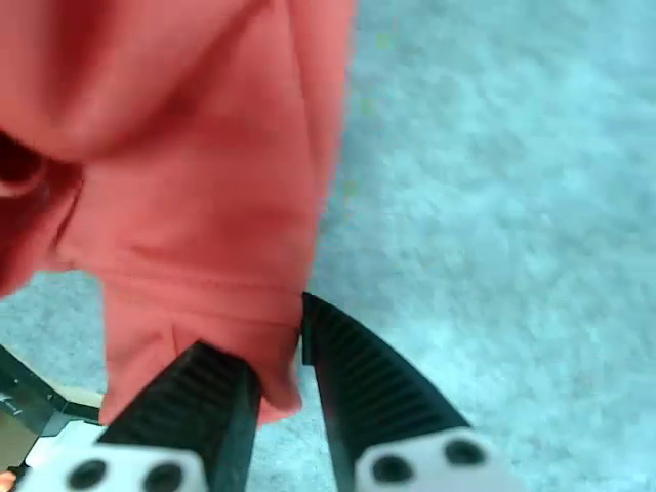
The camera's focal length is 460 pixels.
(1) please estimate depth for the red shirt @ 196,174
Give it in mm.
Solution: ~120mm
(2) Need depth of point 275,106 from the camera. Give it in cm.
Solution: ~11.3cm
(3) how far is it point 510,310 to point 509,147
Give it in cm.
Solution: ~6.0cm
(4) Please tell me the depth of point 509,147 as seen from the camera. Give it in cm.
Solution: ~11.8cm
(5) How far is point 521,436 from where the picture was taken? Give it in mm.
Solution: ~199mm
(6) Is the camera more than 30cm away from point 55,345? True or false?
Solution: false
